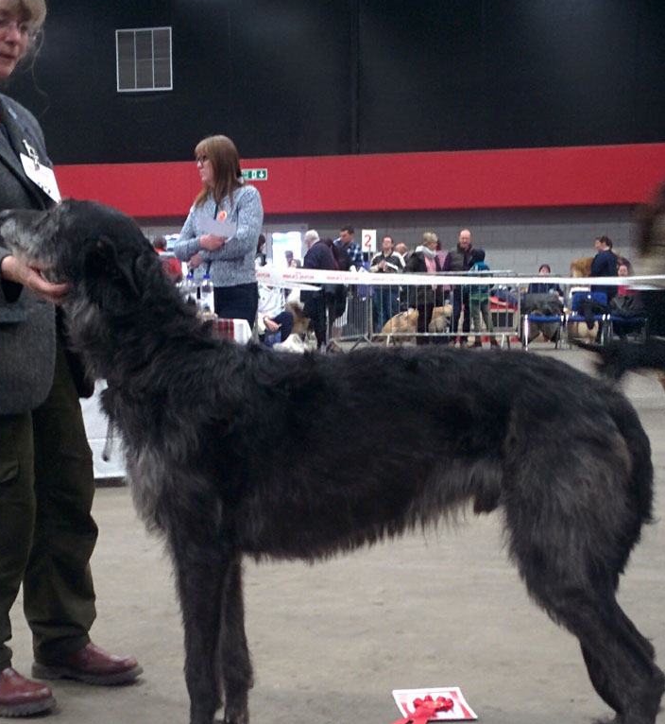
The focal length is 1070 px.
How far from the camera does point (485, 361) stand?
242 cm

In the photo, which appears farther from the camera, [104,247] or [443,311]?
[443,311]

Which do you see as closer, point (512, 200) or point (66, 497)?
point (66, 497)

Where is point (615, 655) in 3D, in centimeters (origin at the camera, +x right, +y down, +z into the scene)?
(60, 62, 226)

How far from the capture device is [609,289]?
15809mm

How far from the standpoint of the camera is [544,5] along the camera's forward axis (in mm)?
18544

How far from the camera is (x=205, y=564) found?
2367mm

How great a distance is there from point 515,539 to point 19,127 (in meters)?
1.70

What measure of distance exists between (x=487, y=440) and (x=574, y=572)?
33cm

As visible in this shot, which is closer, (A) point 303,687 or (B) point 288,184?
(A) point 303,687

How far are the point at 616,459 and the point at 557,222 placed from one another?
17.6 metres

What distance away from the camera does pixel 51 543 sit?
295cm

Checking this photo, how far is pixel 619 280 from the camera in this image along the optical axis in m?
9.26

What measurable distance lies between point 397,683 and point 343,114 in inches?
674

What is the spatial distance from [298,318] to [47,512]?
8880 millimetres

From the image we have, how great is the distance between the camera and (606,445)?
2.28m

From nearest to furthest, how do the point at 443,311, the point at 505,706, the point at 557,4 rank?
1. the point at 505,706
2. the point at 443,311
3. the point at 557,4

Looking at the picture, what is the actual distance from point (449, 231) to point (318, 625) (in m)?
16.7

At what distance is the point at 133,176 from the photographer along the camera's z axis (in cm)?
1941

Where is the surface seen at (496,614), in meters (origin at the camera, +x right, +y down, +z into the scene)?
(0.53, 0.83, 3.49)

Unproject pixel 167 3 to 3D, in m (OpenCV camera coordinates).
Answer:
(-3.04, -6.61, 19.66)

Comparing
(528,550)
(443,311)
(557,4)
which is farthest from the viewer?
(557,4)

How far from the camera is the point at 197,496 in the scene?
92.7 inches
